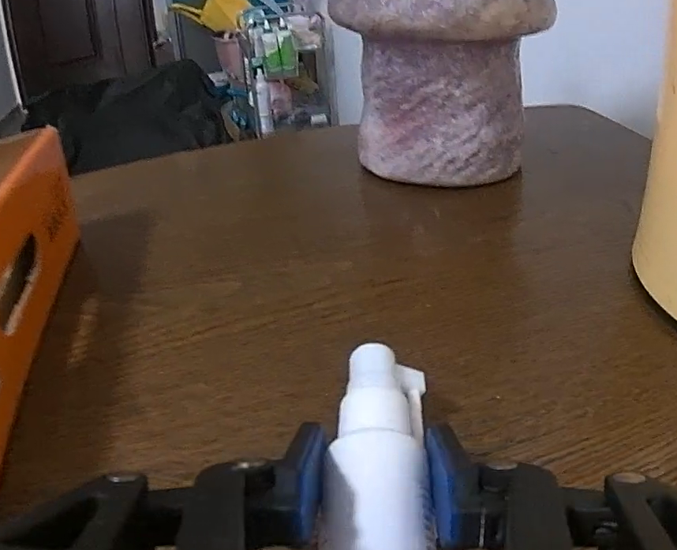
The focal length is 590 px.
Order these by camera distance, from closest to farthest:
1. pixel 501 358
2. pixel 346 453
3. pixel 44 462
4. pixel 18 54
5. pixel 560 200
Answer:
pixel 346 453 < pixel 44 462 < pixel 501 358 < pixel 560 200 < pixel 18 54

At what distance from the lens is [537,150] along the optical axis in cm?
40.0

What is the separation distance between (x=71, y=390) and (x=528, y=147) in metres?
0.34

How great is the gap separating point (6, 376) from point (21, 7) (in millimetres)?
4670

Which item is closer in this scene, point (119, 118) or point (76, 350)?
point (76, 350)

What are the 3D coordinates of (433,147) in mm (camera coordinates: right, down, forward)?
(55, -75, 337)

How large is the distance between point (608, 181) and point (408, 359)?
0.713 feet

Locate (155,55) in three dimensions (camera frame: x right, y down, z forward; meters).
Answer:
(-1.392, -1.657, 4.080)

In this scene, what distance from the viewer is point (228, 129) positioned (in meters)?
1.32

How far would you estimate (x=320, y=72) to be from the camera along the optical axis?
1846 millimetres

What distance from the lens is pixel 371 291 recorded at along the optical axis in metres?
0.26

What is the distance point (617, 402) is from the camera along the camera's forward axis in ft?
0.63

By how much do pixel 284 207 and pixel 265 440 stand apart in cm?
18.1

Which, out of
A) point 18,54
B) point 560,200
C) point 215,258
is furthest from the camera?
point 18,54

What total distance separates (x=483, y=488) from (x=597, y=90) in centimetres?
60.7

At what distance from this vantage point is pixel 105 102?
1307 mm

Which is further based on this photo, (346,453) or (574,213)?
(574,213)

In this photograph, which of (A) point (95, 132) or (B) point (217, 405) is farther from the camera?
(A) point (95, 132)

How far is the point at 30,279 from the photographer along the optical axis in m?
0.25

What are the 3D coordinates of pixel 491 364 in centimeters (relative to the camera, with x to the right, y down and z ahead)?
(5.8, 3.3, 21.5)

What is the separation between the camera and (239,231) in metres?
0.32

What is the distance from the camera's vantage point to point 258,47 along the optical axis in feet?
5.65

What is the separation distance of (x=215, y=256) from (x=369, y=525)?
0.708 ft
